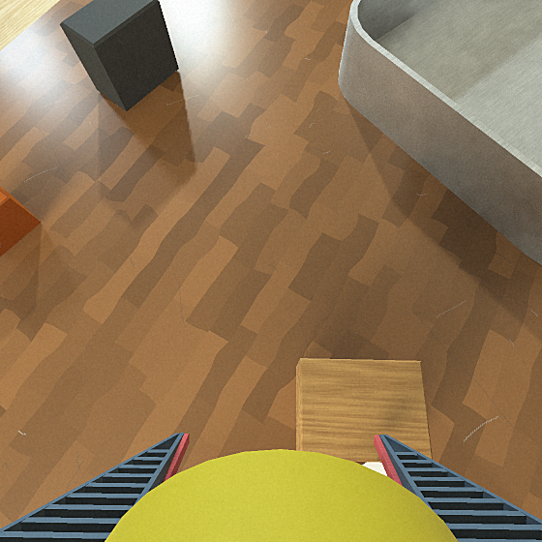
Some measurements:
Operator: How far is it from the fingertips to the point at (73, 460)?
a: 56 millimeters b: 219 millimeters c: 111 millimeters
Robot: c: 111 millimeters
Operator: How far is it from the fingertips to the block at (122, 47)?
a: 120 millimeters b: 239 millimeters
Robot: b: 239 millimeters
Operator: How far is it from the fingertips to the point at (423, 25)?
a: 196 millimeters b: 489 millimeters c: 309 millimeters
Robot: c: 309 millimeters
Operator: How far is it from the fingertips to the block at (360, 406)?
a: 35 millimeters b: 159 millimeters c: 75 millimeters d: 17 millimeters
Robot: a: 35 millimeters
